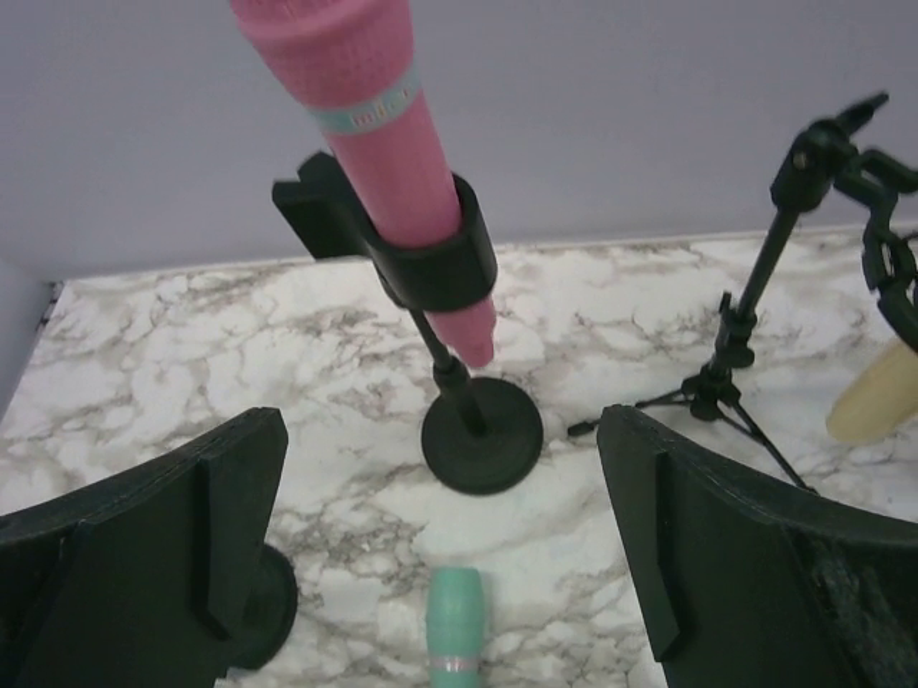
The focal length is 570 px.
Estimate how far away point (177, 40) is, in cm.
42.3
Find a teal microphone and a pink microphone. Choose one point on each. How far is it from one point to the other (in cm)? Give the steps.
Teal microphone: at (456, 594), depth: about 41.6 cm
Pink microphone: at (342, 53), depth: about 13.8 cm
Gap across the image: about 25.7 cm
Depth gap = 41.6 - 13.8 = 27.8 cm
Straight-line distance = sqrt(gap across the image^2 + depth gap^2) = sqrt(25.7^2 + 27.8^2) = 37.9 cm
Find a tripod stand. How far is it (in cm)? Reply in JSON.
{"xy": [824, 154], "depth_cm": 21.9}
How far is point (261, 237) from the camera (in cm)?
63.7
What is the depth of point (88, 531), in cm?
7.3
